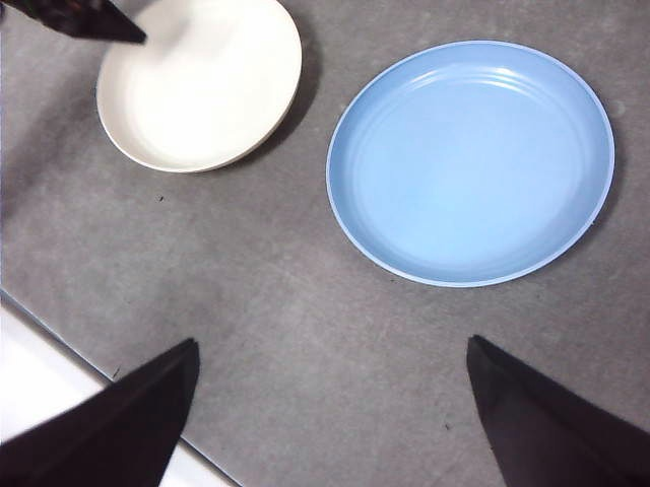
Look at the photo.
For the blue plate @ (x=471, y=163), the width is 0.20 metres.
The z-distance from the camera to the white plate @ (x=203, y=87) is 0.45 metres.
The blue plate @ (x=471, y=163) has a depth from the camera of 0.35 metres.
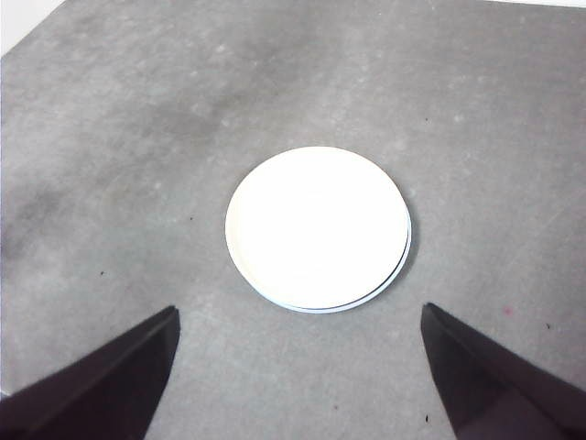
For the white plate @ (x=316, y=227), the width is 0.21 metres.
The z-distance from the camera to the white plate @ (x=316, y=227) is 0.49 metres.
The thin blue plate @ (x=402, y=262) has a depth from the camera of 0.45 metres.
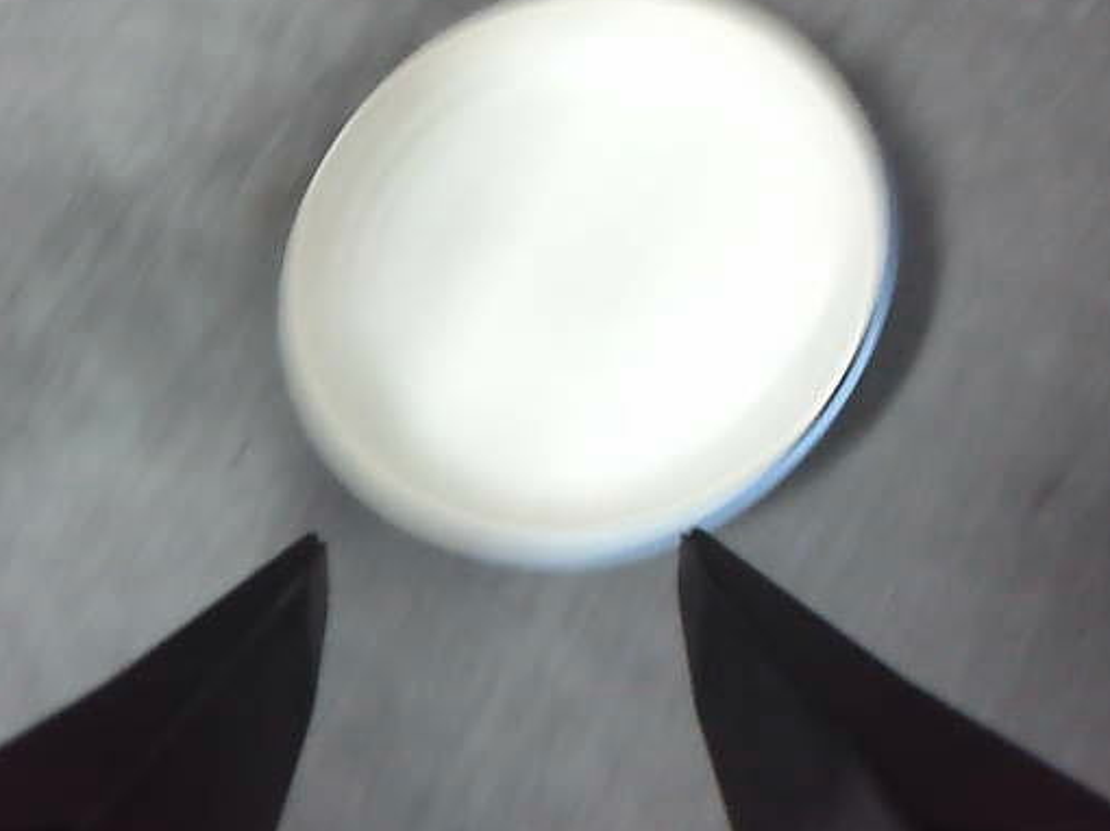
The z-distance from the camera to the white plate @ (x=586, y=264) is 0.34 metres.
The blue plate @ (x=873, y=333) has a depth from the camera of 0.27 metres.
